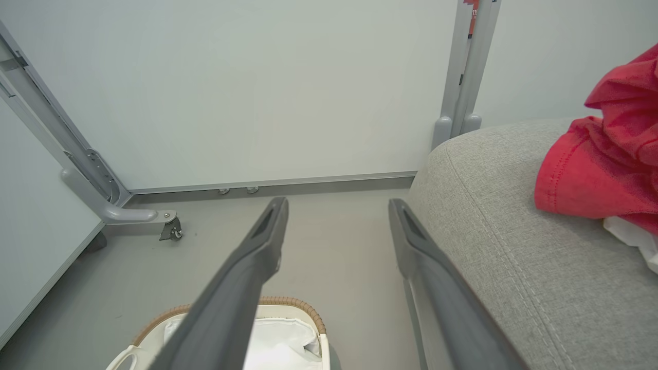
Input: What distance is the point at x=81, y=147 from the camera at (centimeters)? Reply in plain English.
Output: From the viewpoint of this photo, the point at x=81, y=147 is 72.9 centimeters away.
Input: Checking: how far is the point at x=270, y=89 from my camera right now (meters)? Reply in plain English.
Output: The estimated depth of the point at x=270, y=89 from the camera is 0.604 meters.
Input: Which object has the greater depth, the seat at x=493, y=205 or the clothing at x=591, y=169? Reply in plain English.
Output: Of the seat at x=493, y=205 and the clothing at x=591, y=169, the one with the larger depth is the seat.
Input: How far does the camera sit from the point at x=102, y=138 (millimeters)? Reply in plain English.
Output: Seen from the camera, the point at x=102, y=138 lies at a depth of 716 millimeters.
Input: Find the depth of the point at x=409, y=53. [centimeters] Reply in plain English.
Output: From the lens, the point at x=409, y=53 is about 53.9 centimeters away.
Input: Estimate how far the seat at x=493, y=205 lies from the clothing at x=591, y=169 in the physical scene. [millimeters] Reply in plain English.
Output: As the crow flies, the clothing at x=591, y=169 to the seat at x=493, y=205 is 85 millimeters.
